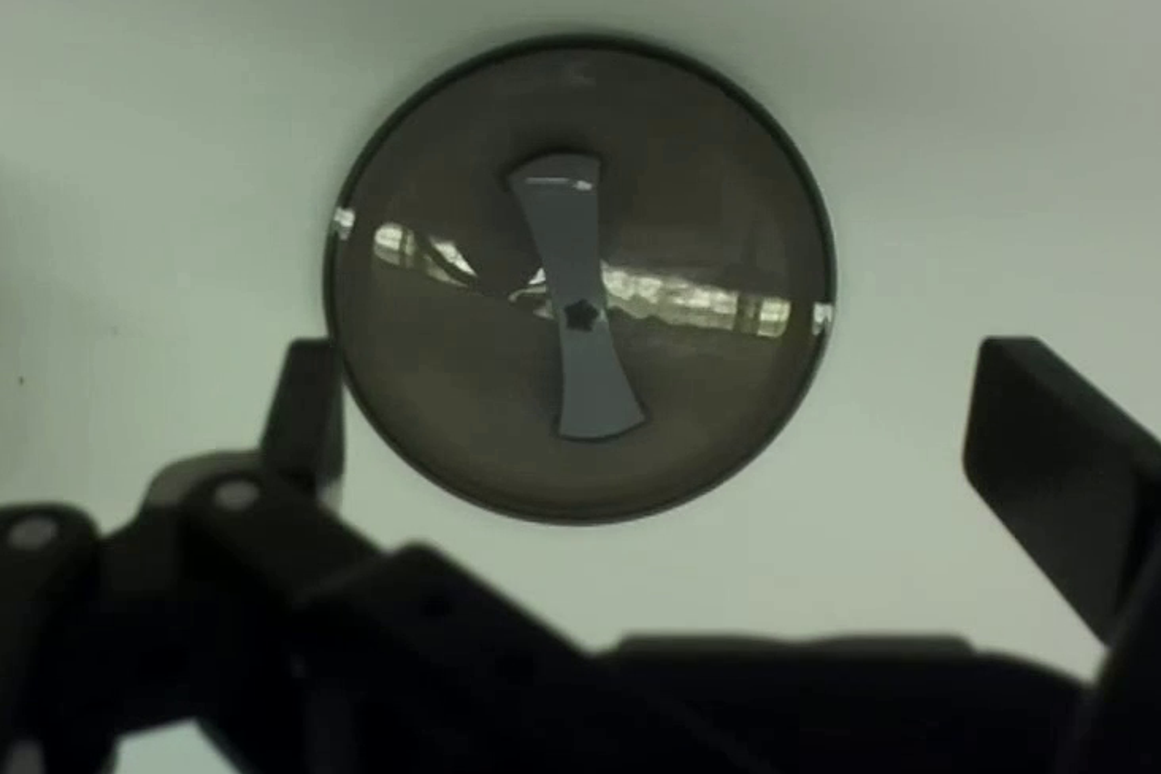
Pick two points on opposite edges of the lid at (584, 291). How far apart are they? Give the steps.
True span ≈ 11.3 cm
Opposite edges: (498, 50), (662, 507)
Span in pixels = √((662 - 498)² + (507 - 50)²) = 486 px
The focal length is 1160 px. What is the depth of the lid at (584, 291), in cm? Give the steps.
Depth = focal length · true span / span in pixels = 1160 · 11.3 / 486 = 27.0 cm
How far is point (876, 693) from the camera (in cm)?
9.1
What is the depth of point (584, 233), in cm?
25.5
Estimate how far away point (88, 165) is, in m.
0.265
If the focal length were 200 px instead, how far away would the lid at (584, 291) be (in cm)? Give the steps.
Depth = focal length · true span / span in pixels = 200 · 11.3 / 486 = 4.7 cm
